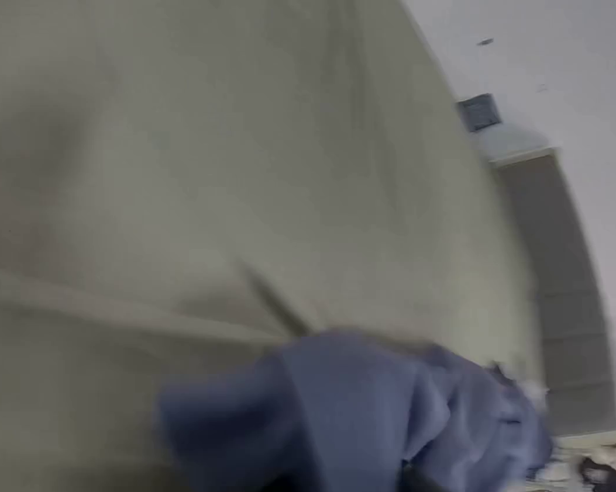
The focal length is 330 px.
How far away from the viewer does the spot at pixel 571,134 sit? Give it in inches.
43.0 inches

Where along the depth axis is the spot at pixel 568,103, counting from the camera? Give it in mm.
980 millimeters

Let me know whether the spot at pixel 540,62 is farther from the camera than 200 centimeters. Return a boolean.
False

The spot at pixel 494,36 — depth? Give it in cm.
85.7 centimeters

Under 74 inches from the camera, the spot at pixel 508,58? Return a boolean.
True

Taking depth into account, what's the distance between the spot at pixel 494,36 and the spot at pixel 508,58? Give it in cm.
10.8 centimeters

